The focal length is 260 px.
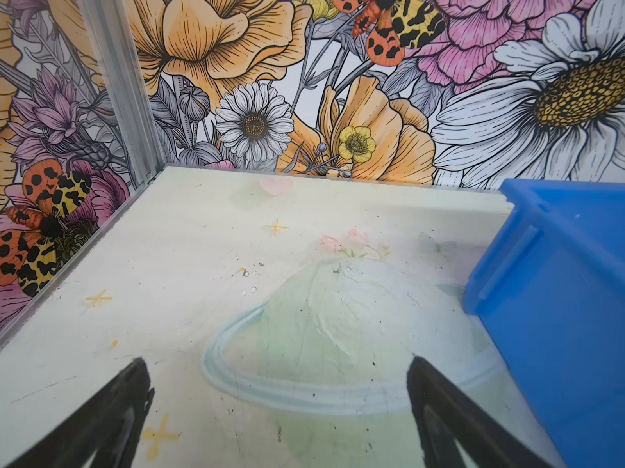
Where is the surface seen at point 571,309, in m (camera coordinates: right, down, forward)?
(0.155, 0.042, 0.182)

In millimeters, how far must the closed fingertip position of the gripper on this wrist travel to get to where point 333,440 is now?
118

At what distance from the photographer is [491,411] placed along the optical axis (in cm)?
20.6

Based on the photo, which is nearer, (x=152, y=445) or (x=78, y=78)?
(x=152, y=445)

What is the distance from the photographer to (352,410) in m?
0.194

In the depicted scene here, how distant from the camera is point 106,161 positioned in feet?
1.168

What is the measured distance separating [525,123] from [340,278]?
0.359m

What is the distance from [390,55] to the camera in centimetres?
35.9

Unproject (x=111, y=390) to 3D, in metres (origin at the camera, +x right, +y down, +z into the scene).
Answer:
(-0.059, 0.043, 0.072)

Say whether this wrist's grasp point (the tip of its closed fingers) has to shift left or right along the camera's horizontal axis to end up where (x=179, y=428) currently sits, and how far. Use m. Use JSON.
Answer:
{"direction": "left", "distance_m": 0.076}

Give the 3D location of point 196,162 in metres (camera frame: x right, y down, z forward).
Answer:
(-0.216, -0.125, 0.459)

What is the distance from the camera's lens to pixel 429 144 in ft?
1.423

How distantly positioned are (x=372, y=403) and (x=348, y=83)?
36.4 cm

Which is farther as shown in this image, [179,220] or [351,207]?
[351,207]

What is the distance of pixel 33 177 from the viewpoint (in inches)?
9.91

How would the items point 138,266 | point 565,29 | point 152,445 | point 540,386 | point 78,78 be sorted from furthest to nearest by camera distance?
point 565,29
point 78,78
point 138,266
point 540,386
point 152,445

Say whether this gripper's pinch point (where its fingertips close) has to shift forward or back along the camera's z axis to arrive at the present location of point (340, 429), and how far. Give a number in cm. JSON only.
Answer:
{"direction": "forward", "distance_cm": 8.9}

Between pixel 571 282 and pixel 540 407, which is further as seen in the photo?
pixel 540 407

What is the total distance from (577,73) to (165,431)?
57.3 centimetres

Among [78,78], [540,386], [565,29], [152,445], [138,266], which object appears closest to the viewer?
[152,445]

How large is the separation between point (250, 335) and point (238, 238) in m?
0.120

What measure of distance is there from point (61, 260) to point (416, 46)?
52.3 centimetres

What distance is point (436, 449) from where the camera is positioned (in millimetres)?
88

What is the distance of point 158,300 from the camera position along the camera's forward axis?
0.236m

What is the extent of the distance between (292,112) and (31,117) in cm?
31.9

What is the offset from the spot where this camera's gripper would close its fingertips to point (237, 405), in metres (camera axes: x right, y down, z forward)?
(-0.041, 0.065, 0.090)

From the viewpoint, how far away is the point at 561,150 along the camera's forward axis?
43.6cm
